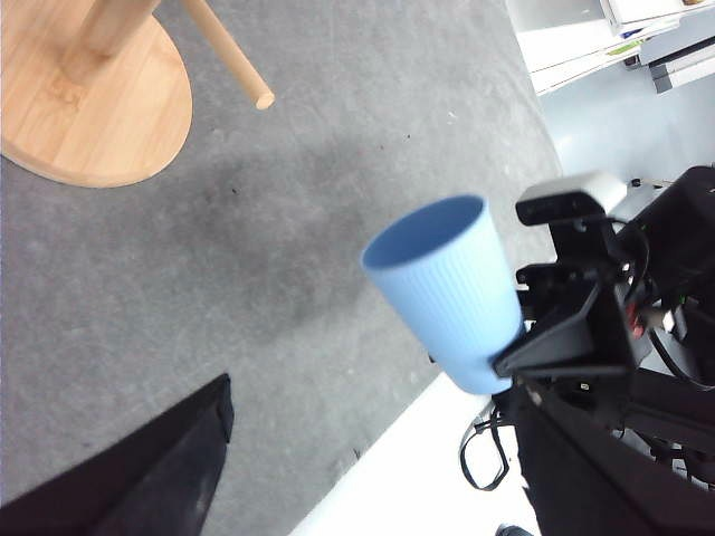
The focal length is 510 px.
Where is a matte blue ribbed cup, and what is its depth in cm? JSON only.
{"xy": [438, 265], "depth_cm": 23.0}
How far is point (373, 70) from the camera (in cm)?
56.7
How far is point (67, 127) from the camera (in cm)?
32.4
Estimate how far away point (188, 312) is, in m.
0.368
